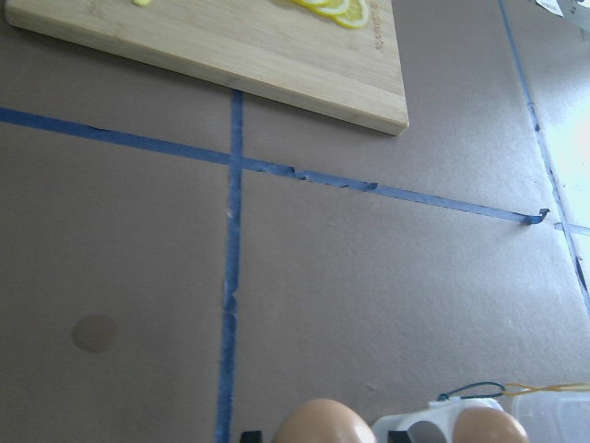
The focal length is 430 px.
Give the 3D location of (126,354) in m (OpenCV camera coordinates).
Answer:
(-0.097, 0.075, 0.247)

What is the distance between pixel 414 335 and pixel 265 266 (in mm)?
134

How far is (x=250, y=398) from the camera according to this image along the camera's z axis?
0.880 ft

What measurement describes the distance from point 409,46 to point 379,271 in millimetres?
286

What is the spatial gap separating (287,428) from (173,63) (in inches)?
10.62

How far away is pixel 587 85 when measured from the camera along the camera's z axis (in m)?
0.665

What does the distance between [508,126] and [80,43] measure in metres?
0.463

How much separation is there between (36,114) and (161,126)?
3.09 inches

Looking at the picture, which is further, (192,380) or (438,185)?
(438,185)

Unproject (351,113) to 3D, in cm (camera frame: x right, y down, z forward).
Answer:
(5.1, -10.0, 39.0)

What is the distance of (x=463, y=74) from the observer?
0.518m

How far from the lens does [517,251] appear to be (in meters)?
0.439

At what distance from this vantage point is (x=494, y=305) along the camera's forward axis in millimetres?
394

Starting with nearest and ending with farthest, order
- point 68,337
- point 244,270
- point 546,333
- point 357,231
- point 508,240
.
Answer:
point 68,337 < point 244,270 < point 357,231 < point 546,333 < point 508,240

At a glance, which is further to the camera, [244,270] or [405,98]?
[405,98]

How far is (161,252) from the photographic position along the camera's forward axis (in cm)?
27.8

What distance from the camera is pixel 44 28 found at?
0.291 metres

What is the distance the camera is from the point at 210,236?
297 millimetres

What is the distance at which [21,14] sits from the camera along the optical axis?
28.2cm

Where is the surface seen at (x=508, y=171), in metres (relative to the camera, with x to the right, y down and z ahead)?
(0.240, -0.060, 0.484)

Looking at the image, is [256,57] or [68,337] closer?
[68,337]

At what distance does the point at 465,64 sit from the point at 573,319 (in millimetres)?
318

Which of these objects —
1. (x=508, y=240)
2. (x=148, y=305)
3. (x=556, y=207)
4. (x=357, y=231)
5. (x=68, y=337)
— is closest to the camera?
(x=68, y=337)
